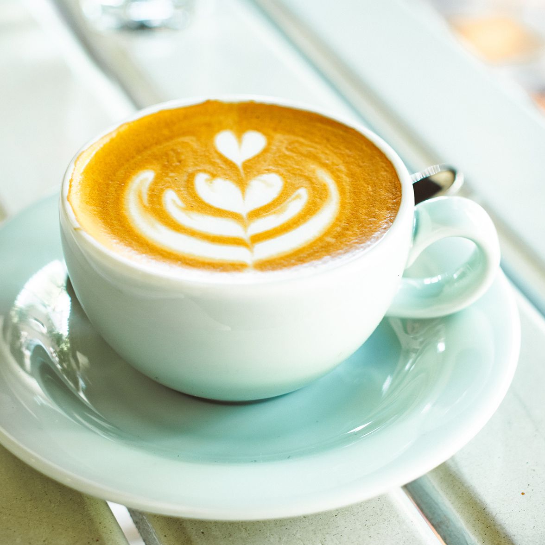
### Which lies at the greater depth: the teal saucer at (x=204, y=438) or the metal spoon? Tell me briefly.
The farther one is the metal spoon.

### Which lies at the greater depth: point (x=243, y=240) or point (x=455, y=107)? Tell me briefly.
The farther one is point (x=455, y=107).

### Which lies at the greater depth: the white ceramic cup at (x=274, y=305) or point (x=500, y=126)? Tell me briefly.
The farther one is point (x=500, y=126).

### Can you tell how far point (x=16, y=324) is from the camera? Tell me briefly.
I'd estimate 365 millimeters.

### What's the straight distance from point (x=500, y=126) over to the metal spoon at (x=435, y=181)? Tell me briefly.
Best guess: 110 millimeters.

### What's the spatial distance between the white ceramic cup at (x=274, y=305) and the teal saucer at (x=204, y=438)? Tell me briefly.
About 46 millimeters.

